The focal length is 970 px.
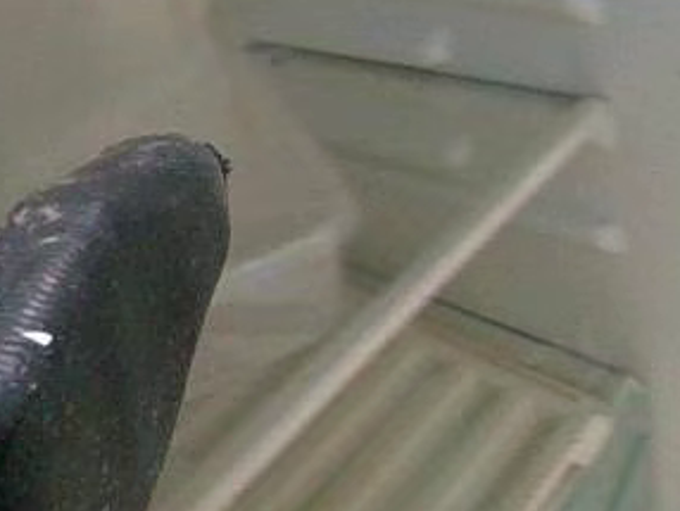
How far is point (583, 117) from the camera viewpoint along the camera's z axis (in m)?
0.408

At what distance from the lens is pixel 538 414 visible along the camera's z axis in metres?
0.492

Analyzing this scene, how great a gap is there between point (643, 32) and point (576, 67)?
0.129ft

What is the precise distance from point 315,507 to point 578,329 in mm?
163

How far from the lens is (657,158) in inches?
16.22

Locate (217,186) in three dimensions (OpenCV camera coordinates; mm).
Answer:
(-13, -7, 105)

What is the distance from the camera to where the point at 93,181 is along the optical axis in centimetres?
8.6

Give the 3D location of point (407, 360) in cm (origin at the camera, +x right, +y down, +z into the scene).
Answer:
(3.8, 5.6, 53.4)

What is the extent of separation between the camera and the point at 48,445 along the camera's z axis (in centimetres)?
6.9

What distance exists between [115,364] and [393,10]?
40.0cm

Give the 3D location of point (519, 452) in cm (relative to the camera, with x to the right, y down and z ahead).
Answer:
(8.8, 9.5, 47.8)

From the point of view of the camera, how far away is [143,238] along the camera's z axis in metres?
0.084

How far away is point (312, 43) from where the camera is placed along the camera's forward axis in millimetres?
507

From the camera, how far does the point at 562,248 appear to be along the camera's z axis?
48.6cm

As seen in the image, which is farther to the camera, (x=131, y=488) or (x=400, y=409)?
(x=400, y=409)

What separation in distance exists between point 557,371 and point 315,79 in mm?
202

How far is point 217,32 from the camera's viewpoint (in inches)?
21.60

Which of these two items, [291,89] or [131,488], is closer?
[131,488]

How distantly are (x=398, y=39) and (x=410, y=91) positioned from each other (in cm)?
3.0
